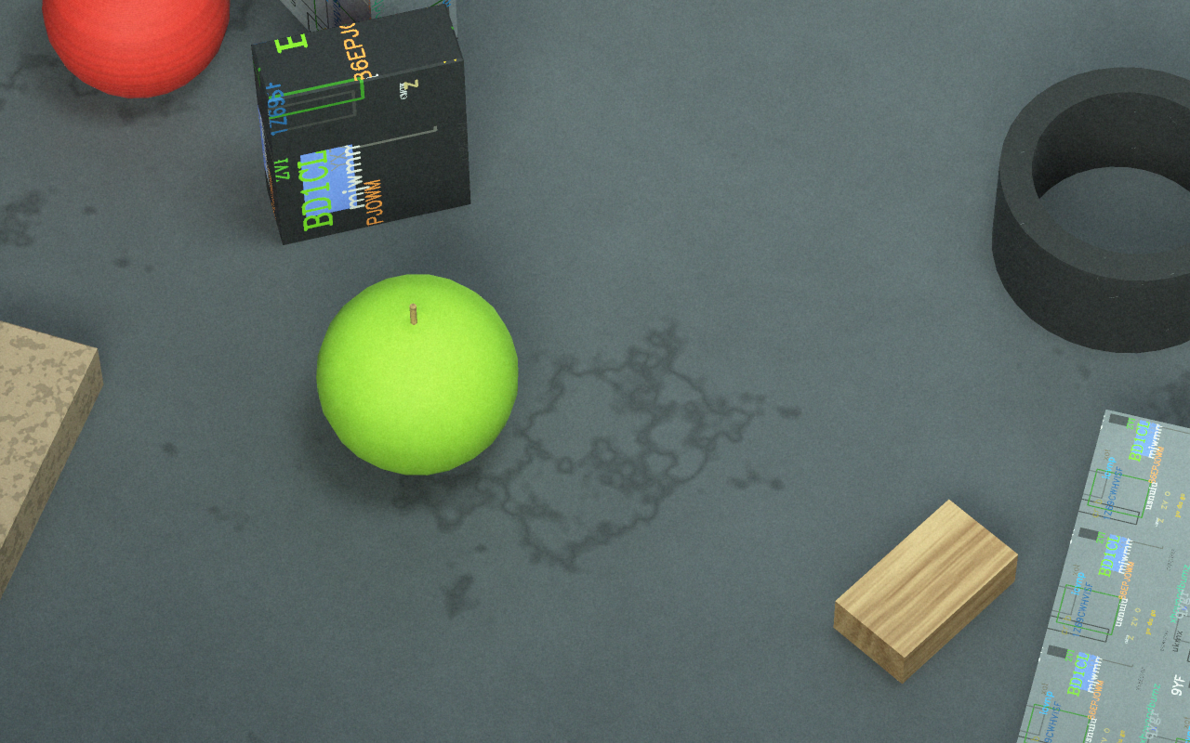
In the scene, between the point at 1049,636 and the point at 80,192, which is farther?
the point at 80,192

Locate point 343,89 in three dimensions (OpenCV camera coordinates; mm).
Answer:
(-93, -105, 1762)

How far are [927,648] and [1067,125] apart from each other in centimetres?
22.7

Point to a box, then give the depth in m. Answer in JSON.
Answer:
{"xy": [363, 123], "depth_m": 1.782}

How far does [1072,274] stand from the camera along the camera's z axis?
5.808 ft

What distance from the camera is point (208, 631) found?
1.736m

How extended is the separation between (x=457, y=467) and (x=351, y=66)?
0.155 metres

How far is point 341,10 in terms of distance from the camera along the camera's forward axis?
1.846 metres

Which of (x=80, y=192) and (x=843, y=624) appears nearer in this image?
(x=843, y=624)

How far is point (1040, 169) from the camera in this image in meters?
1.824

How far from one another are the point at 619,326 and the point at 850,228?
0.329 ft

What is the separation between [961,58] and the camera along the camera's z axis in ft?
6.172

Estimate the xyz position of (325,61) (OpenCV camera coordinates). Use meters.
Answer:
(-0.100, -0.115, 1.766)

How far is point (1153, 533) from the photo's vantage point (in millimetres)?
1727

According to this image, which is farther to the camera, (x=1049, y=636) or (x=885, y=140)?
(x=885, y=140)

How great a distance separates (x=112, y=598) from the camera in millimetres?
1744

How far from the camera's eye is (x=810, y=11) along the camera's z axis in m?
1.895

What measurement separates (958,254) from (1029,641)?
17.4cm
